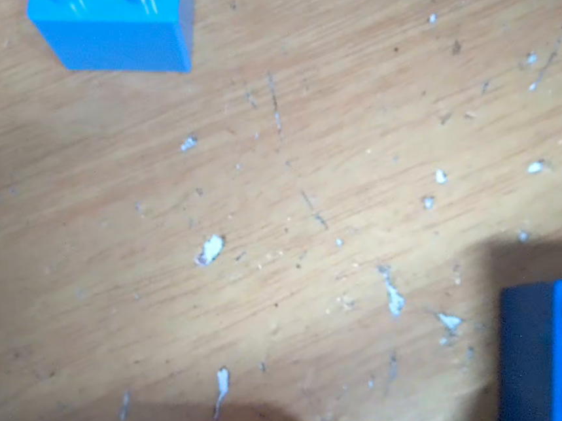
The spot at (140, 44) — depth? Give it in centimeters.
About 9.8 cm.
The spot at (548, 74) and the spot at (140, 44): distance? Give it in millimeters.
About 96 mm.
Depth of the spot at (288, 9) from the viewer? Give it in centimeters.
About 11.5 cm.
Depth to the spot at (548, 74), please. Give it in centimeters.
About 11.7 cm.
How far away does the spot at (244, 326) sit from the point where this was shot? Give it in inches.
About 3.9 in.
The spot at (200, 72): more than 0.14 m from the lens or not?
No.
